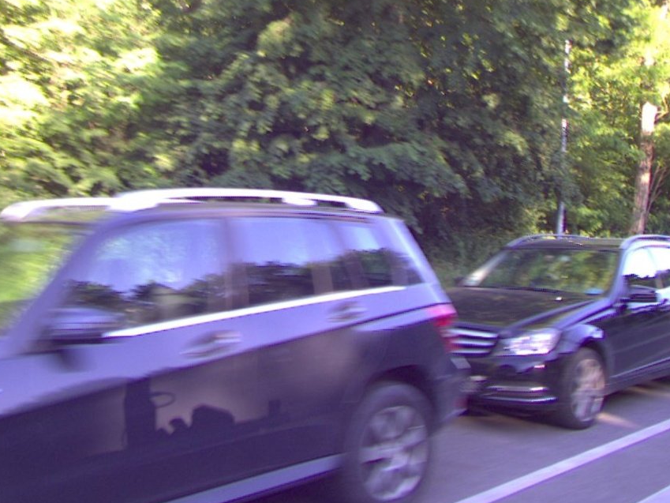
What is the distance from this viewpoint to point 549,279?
7.44m

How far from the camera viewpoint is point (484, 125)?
15646 mm

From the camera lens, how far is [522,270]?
25.3 ft

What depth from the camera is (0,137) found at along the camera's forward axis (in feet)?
52.0

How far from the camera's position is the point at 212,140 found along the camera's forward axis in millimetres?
14644

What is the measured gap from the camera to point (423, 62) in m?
14.7

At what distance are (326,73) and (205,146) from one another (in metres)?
2.53

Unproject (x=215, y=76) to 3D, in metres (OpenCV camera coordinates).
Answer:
(-2.47, -3.46, 15.79)

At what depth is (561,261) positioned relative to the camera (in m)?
7.75

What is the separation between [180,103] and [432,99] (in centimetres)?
476

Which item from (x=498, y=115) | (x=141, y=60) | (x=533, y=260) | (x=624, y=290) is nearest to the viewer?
(x=624, y=290)

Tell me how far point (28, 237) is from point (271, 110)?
1390 centimetres

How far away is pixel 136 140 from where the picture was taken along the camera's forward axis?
15.2 m

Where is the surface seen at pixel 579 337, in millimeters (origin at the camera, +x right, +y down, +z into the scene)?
(1797, 616, 6224)

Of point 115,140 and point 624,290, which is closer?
point 624,290

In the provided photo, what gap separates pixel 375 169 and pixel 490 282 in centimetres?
712

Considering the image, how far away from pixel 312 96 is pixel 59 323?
394 inches

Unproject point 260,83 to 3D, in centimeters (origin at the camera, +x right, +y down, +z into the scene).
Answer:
(-139, -300, 1436)

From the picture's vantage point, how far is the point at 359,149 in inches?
539

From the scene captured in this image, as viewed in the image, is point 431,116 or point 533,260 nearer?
point 533,260

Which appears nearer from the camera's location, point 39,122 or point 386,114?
point 386,114

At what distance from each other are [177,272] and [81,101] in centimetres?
1173

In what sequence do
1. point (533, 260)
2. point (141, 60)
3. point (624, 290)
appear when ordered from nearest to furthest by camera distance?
point (624, 290), point (533, 260), point (141, 60)
